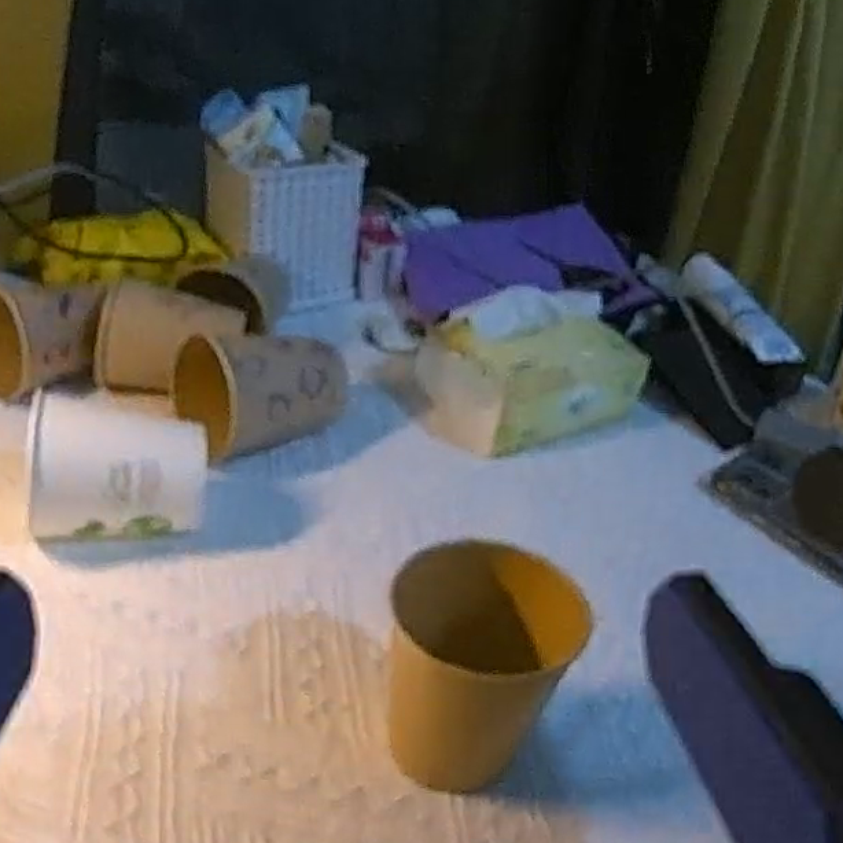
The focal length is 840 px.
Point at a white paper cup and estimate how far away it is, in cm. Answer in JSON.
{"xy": [106, 471], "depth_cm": 36.5}
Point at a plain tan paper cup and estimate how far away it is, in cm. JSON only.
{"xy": [144, 323], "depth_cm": 48.5}
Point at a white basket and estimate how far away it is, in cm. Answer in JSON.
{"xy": [297, 217], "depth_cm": 60.9}
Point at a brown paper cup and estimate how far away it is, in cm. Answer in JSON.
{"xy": [488, 626], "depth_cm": 31.0}
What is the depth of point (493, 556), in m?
0.302
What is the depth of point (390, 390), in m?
0.550
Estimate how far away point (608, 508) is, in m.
0.452
